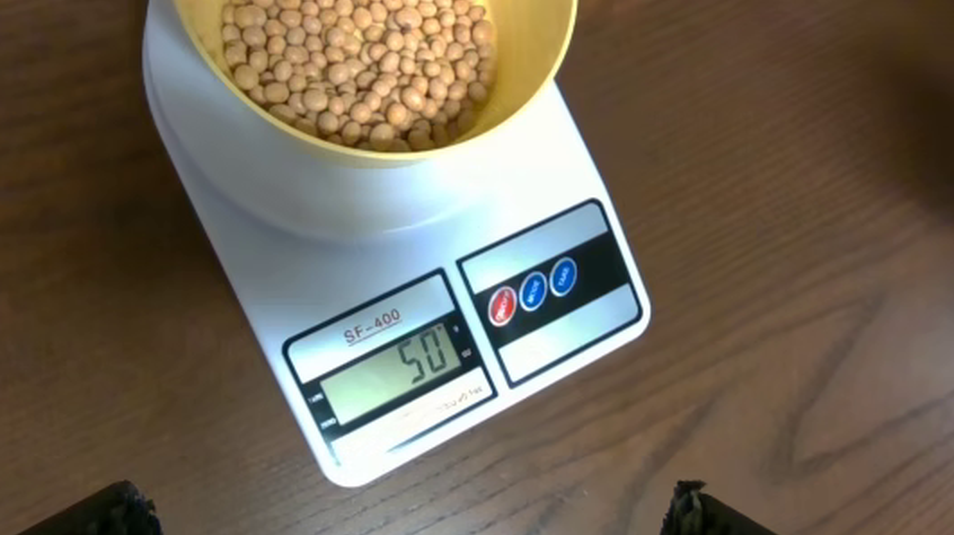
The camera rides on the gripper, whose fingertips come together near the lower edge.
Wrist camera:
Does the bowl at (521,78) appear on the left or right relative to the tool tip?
right
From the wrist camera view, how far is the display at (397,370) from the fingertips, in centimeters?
12.9 cm
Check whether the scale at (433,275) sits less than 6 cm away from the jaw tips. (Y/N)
N
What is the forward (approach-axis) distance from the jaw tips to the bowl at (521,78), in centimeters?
13.8 cm
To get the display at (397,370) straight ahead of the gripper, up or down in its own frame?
down
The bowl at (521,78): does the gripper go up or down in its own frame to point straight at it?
up
